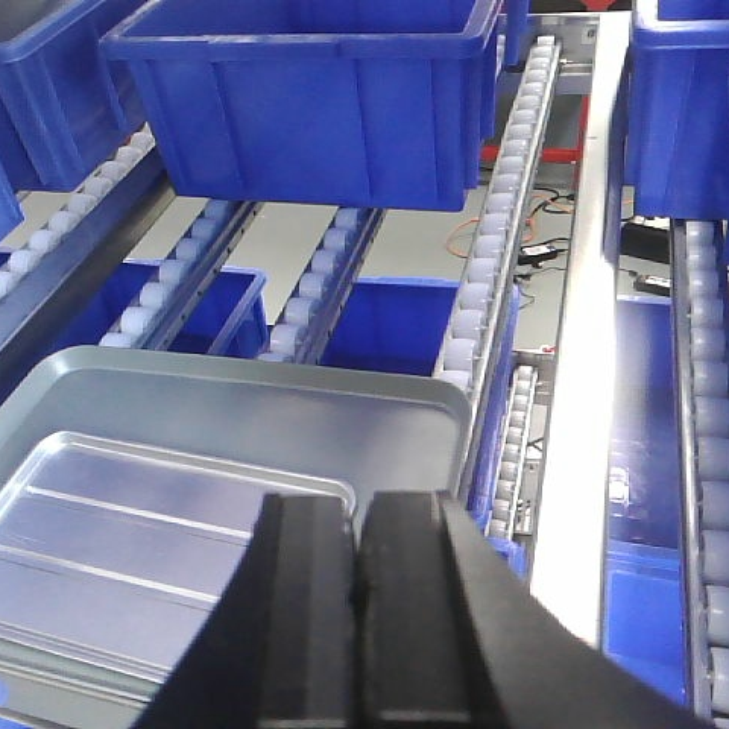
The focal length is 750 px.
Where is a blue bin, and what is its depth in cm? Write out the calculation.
Position in the image: (340, 102)
Opposite edges: (145, 104), (492, 104)
Apparent size = 492 - 145 = 347 px
Real size ≈ 33.5 cm
Depth = focal length × real size / apparent size = 750 × 33.5 / 347 = 72.4 cm
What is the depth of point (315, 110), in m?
0.684
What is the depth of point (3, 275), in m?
0.670
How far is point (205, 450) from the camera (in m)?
0.512
